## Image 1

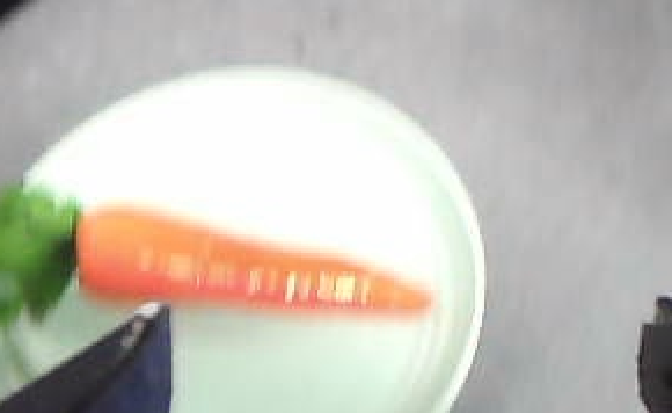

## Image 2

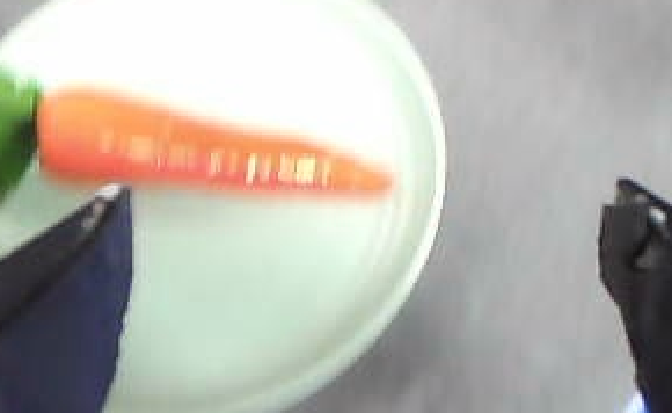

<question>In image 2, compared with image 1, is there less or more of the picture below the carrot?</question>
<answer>More</answer>
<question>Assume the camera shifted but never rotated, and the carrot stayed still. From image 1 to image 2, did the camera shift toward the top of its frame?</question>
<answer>No</answer>
